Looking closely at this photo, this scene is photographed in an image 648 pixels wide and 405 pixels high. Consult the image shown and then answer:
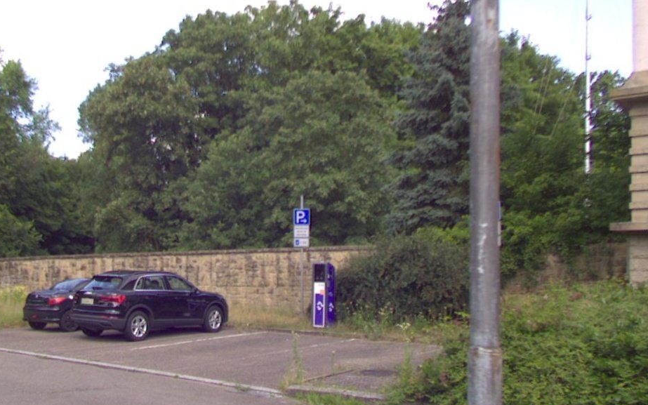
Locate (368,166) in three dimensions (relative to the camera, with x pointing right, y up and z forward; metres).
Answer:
(1.98, 1.62, 33.95)

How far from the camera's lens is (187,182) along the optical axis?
4311 centimetres

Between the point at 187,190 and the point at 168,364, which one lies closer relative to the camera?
the point at 168,364

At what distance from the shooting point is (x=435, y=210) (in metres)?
21.5

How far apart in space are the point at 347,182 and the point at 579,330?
85.2 ft

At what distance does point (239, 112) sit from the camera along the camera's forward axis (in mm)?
46414

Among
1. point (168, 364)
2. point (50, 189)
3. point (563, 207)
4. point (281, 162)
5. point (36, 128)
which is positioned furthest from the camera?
point (50, 189)

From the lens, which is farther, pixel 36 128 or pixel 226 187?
pixel 36 128

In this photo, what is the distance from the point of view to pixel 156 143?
160 feet

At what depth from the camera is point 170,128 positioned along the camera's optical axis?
44.9 m

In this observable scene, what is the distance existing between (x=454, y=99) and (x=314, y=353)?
10386 millimetres

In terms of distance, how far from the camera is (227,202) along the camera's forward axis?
118 ft

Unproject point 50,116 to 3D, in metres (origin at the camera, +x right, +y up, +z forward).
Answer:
(-26.09, 8.13, 64.29)

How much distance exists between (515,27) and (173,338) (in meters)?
15.3

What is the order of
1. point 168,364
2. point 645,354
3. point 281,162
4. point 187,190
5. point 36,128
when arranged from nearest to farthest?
point 645,354
point 168,364
point 281,162
point 187,190
point 36,128

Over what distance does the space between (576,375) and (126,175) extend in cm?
4521

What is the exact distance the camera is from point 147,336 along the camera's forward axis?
52.0 ft

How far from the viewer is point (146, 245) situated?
43.9 metres

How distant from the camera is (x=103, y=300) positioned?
1520 cm

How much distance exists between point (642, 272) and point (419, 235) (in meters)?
7.05

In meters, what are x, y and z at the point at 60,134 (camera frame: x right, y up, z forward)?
(-25.22, 6.47, 64.38)

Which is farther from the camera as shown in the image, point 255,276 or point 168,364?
point 255,276

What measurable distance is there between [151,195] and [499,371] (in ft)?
131
